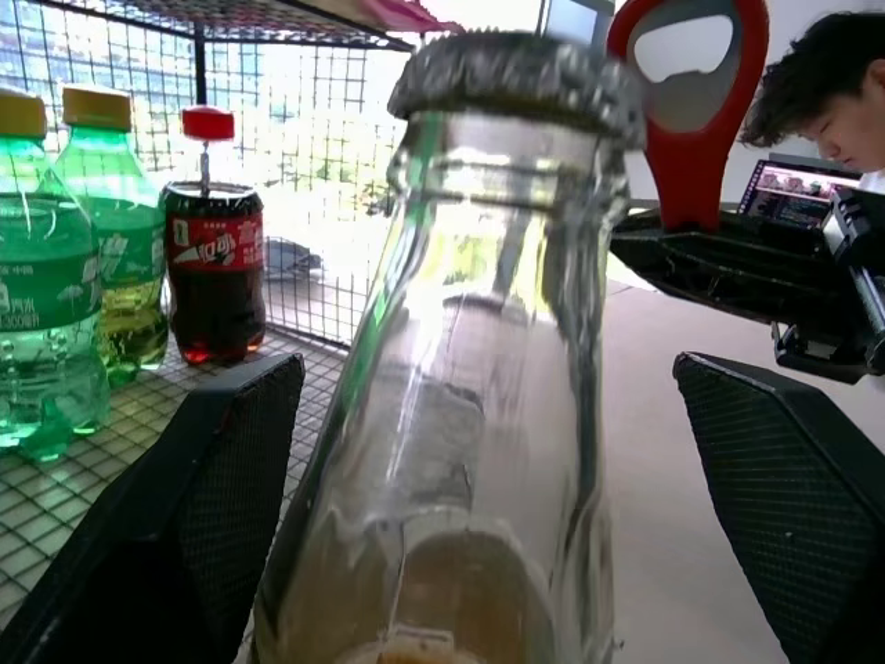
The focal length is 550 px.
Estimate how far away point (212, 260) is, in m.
0.327
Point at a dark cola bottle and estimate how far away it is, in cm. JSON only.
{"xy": [213, 213], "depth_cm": 31.9}
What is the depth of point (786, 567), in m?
0.068
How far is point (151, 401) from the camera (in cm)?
30.8
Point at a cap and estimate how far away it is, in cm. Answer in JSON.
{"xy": [97, 107], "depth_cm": 26.7}
